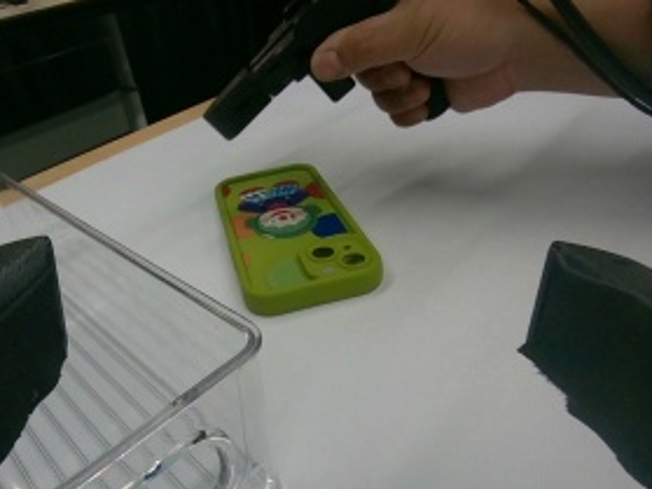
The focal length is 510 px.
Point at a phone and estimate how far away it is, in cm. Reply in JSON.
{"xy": [295, 239], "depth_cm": 30.1}
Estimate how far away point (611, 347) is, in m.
0.07
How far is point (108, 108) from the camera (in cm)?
182.6
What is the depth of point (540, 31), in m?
0.26
